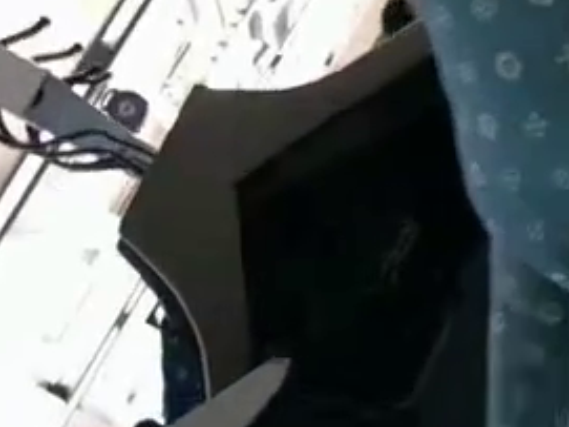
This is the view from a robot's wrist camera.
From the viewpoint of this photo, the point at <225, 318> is 0.27 metres away.
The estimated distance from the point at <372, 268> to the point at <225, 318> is 0.07 metres.
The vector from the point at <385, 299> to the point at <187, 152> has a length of 0.11 metres.
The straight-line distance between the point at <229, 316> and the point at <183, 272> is 0.03 metres.
